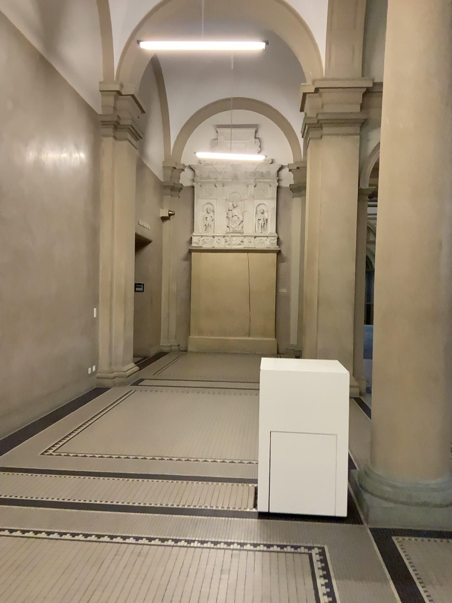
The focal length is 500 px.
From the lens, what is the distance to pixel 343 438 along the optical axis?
3.37m

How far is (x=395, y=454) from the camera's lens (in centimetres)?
347

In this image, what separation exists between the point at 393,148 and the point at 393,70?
55cm

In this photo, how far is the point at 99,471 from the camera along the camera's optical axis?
413cm

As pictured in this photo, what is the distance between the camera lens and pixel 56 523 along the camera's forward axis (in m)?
3.22

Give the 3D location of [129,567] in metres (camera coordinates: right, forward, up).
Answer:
(-0.53, 2.73, -1.46)

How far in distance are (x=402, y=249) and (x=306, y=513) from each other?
6.22 feet

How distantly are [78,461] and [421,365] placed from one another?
2.93 meters

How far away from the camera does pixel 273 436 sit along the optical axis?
3400mm

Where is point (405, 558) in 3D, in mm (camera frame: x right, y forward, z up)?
(1018, 2867, -1478)

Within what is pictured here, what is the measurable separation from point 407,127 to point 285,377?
6.17 feet

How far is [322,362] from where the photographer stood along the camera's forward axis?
11.7 feet

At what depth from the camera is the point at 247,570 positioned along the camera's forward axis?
2.73m

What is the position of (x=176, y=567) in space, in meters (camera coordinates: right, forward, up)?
(-0.28, 2.74, -1.46)

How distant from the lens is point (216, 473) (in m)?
4.16

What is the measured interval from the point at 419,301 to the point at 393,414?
2.63 ft

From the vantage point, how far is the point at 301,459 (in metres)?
3.39
